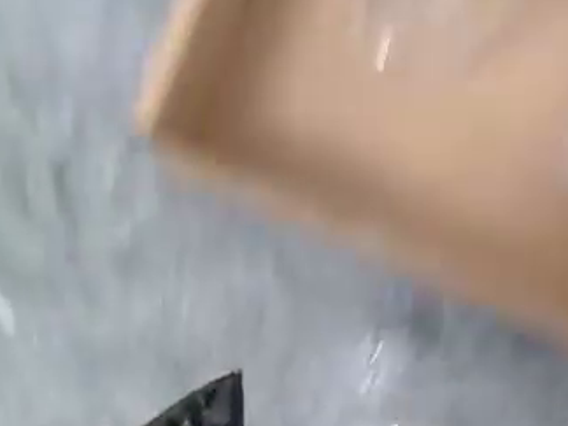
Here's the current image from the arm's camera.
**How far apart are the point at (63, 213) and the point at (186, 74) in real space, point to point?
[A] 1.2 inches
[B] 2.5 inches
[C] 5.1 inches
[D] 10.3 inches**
[B] 2.5 inches

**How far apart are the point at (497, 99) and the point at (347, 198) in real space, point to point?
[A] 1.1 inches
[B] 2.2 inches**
[B] 2.2 inches

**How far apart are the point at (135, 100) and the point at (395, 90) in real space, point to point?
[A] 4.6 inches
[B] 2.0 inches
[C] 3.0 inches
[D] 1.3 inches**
[C] 3.0 inches

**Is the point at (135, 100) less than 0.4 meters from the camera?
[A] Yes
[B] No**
[A] Yes

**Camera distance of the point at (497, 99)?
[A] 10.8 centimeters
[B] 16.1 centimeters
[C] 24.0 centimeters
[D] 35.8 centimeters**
[C] 24.0 centimeters

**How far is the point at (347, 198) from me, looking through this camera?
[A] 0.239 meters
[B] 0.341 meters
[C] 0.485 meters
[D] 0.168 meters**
[A] 0.239 meters

